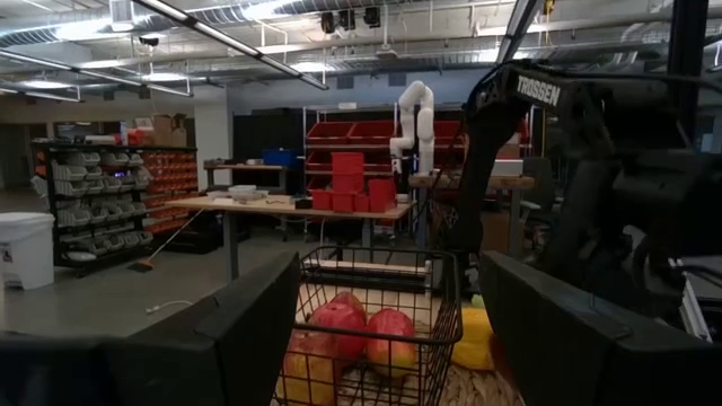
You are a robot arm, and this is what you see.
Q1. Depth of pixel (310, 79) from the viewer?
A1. 5.37 metres

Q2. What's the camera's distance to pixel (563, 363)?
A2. 0.07 metres

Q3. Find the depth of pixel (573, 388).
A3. 0.07 metres

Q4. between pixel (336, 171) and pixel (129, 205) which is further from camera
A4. pixel (129, 205)

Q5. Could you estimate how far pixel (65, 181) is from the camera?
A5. 3.44 metres

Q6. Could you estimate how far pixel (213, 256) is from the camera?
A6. 4.03 metres

